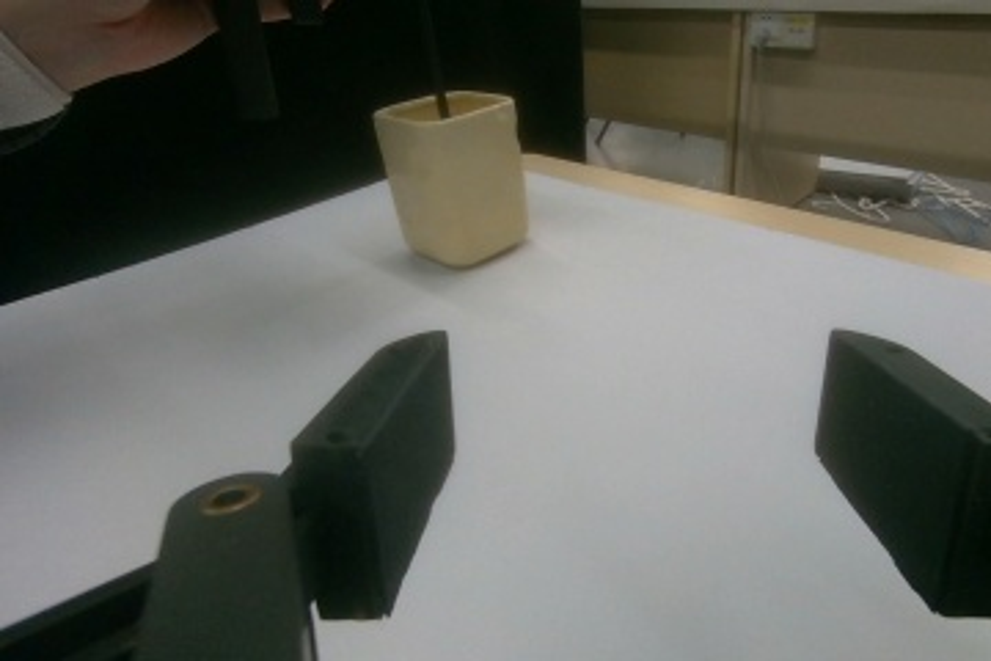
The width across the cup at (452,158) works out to 95 mm.
